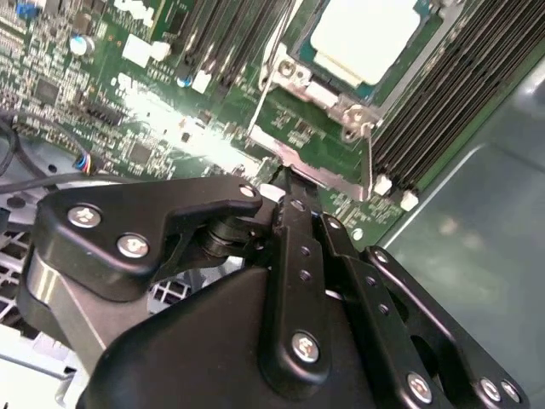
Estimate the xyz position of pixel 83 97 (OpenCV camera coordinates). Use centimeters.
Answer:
(-10.4, -5.8, 18.5)

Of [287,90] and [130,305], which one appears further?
[287,90]

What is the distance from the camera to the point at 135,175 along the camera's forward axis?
0.208 m

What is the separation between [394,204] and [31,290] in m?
0.197

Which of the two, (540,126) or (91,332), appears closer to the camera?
(91,332)

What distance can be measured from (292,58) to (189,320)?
0.147 meters

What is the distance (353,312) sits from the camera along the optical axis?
0.281 ft

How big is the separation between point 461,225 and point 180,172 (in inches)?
6.37

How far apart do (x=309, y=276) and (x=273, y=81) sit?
0.128 metres

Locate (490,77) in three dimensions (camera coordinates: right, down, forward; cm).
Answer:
(11.9, -6.8, 18.1)

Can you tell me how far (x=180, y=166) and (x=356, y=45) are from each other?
11.9 centimetres

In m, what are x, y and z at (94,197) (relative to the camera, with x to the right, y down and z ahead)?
(-0.039, -0.001, 0.075)

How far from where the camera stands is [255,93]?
0.185m

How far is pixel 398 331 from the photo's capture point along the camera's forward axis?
0.079 metres

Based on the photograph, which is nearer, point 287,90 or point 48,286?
point 48,286

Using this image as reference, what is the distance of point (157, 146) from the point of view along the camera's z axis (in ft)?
0.654

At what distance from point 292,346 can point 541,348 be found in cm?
11.1

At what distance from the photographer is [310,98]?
0.599 ft

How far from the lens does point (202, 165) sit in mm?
205

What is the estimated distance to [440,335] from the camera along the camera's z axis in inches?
3.74

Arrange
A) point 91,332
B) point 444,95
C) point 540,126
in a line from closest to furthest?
point 91,332
point 540,126
point 444,95

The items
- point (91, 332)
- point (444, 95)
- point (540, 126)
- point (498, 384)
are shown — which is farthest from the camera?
point (444, 95)

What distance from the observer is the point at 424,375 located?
2.73 inches
